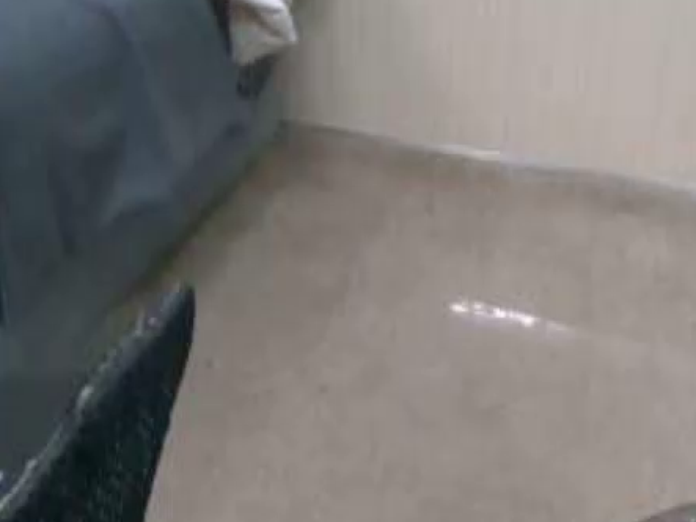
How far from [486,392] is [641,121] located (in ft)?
1.940

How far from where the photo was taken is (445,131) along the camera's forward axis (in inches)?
52.75

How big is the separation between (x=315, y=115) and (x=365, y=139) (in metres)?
0.095

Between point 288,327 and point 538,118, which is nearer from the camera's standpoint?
point 288,327

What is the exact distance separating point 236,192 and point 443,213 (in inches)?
12.56

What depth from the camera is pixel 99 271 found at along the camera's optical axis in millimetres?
906

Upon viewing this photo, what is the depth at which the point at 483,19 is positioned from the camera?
126.8cm

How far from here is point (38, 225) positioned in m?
0.741

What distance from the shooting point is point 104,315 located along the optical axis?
3.120 feet

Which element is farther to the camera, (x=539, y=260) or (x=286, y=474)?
(x=539, y=260)

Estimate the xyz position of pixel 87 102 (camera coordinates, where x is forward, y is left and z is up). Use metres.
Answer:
(0.801, 0.255, 0.116)

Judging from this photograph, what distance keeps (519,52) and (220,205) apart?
0.518 metres

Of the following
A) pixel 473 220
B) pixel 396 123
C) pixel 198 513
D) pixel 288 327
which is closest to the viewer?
pixel 198 513

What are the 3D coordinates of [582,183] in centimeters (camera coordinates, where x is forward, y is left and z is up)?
(127.3, -39.6, 9.7)

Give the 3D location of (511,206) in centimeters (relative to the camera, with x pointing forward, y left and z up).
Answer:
(120.4, -26.1, 6.3)

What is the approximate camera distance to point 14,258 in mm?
717

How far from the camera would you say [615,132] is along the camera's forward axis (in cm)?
126.9

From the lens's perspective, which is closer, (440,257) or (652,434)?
(652,434)

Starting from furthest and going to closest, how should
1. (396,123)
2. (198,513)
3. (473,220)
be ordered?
(396,123) → (473,220) → (198,513)

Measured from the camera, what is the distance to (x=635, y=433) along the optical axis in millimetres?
800

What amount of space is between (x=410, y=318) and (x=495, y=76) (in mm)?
465

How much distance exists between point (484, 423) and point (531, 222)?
41.9 centimetres

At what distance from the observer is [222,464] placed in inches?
29.89
